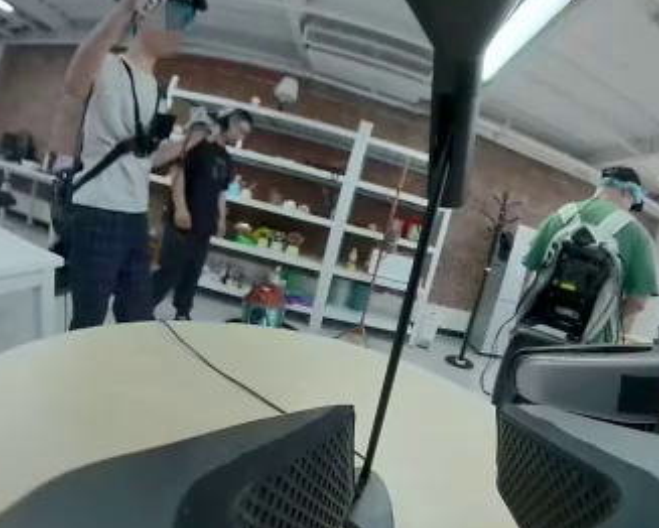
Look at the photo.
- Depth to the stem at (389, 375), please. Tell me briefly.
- Roughly 1.0 ft from the viewpoint.
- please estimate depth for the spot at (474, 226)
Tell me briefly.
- Looks like 10.7 ft.
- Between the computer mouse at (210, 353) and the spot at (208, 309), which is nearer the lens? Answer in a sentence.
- I can't find the computer mouse in this picture.
